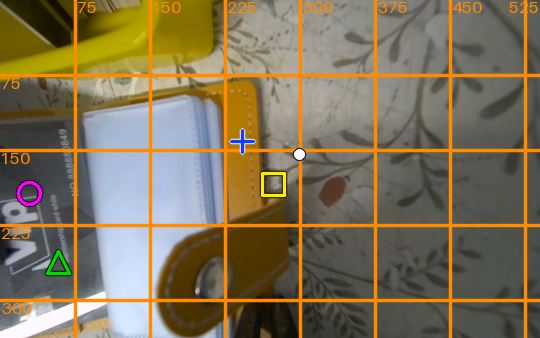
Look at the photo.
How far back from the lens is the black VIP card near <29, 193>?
Roughly 99 millimeters.
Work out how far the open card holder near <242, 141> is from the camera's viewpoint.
I'd say 89 millimeters.
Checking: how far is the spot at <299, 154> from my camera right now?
Roughly 88 millimeters from the viewpoint.
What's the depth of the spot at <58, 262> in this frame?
Close to 104 millimeters.
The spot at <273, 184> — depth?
About 92 millimeters.
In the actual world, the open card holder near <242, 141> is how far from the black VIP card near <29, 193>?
Best guess: 93 millimeters.
